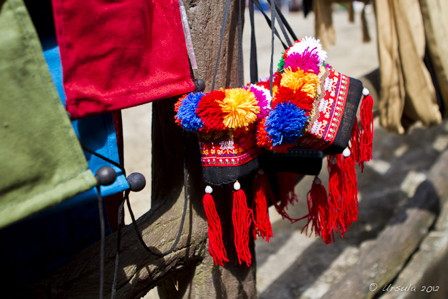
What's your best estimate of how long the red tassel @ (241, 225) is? 86 mm
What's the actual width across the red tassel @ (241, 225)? 16 mm
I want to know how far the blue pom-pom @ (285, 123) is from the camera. 523 mm
